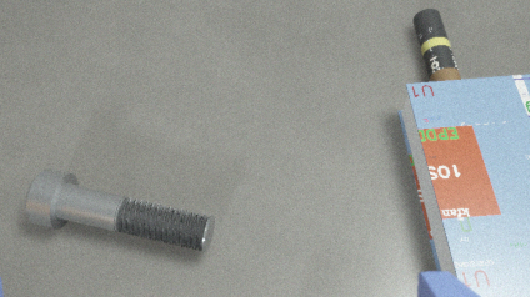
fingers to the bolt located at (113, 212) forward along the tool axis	4.6 in
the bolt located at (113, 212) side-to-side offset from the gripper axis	left 1.9 in
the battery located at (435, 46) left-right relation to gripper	right
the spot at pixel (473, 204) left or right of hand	right
